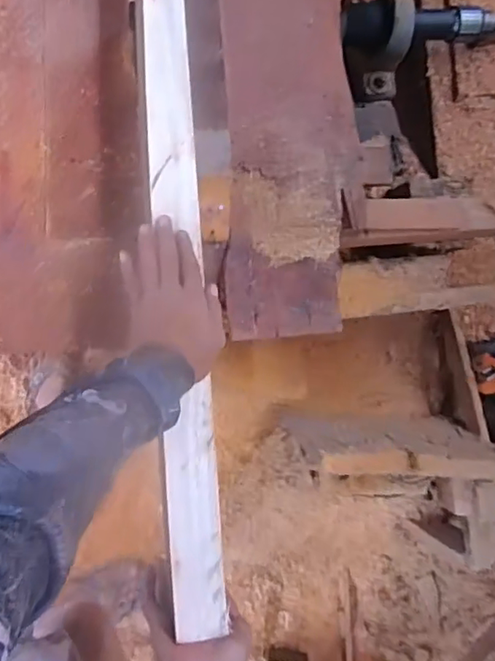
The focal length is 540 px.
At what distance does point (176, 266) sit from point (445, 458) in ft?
1.60

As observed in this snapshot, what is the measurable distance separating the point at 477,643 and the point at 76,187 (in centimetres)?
123.7

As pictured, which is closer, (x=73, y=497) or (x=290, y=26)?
(x=73, y=497)

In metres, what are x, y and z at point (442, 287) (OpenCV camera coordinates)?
(0.286, -0.074, 0.860)

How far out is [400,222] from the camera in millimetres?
832

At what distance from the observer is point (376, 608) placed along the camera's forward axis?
51.63 inches

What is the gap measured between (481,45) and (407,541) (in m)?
1.01

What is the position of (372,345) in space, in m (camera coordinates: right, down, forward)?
(0.232, 0.017, 1.105)

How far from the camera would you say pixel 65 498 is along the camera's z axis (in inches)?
13.82

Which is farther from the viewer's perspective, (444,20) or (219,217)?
(444,20)

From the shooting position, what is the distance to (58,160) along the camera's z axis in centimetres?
66.1

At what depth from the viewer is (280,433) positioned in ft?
3.93

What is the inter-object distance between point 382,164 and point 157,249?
1.300 feet

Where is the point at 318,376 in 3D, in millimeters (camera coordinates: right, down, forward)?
(135, 81, 1155)

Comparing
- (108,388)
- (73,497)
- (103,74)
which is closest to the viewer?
(73,497)

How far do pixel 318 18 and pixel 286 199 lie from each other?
0.30 meters

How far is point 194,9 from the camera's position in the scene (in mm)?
636

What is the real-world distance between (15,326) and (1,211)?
0.15 metres

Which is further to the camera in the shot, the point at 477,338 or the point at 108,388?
the point at 477,338

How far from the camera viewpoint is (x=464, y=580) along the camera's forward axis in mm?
1296

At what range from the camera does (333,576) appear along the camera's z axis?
128.3cm

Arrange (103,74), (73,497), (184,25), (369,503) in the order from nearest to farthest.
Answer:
(73,497), (184,25), (103,74), (369,503)

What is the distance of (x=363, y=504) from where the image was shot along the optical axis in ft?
4.11
